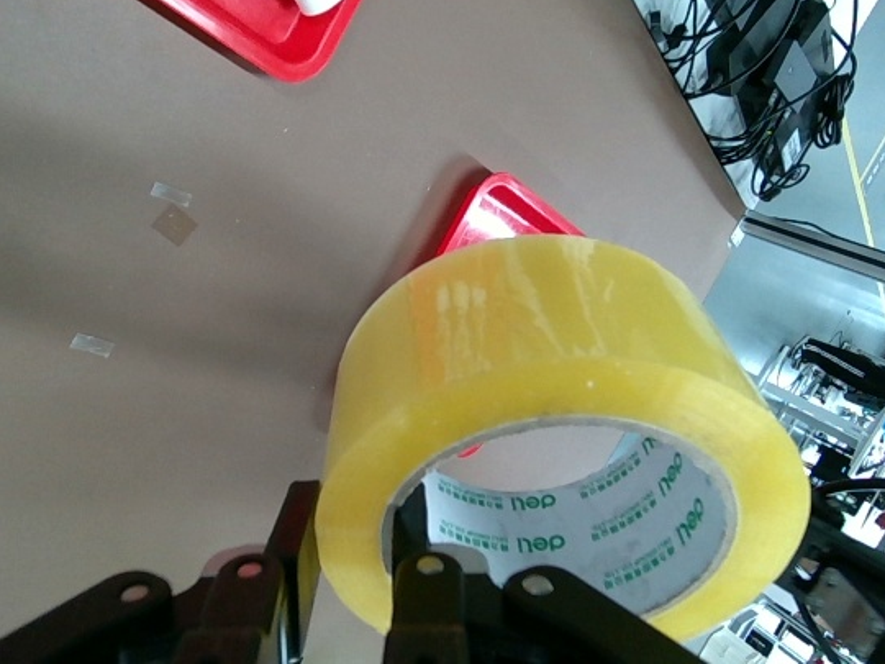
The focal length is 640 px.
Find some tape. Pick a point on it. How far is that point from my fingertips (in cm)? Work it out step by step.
Where the fingertips would meet: pixel (356, 517), depth ≈ 16.4 cm
Tape: pixel (553, 348), depth ≈ 12.0 cm
Forward = object depth − fingertip depth = 12.0 − 16.4 = -4.4 cm
Right of the fingertips ≈ 4.0 cm
Down from the fingertips ≈ -4.9 cm
Straight-line distance = √(forward² + right² + down²) = √((-4.4)² + 4.0² + (-4.9)²) = 7.7 cm
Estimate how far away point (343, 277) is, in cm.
63.1
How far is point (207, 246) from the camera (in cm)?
52.1
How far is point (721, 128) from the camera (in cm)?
101.1
